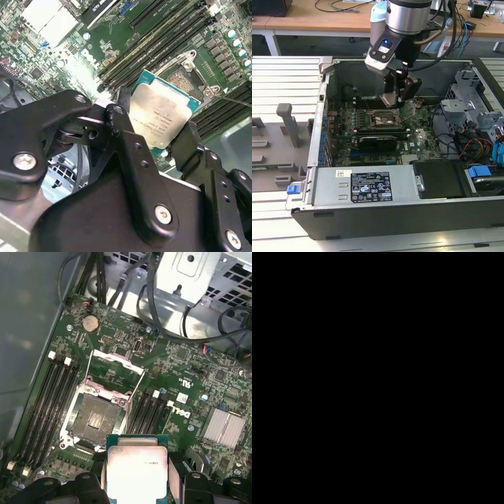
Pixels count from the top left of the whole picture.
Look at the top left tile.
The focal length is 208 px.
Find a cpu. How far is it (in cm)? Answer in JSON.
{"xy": [157, 118], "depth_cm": 14.2}
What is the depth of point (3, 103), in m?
0.266
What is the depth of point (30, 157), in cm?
6.2
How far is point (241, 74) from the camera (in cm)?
25.8
